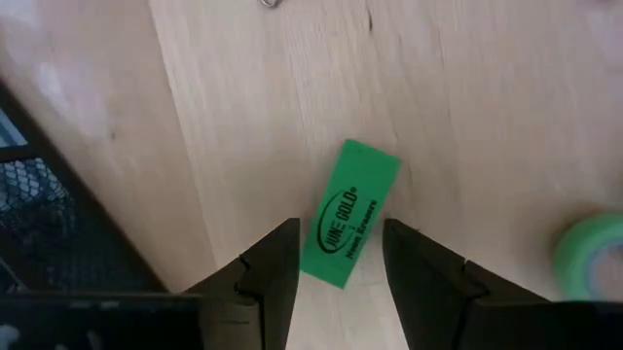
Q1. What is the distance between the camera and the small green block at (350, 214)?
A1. 0.098 m.

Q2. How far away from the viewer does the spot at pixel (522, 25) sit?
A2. 0.083 m.

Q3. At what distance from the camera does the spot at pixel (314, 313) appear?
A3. 0.114 m.

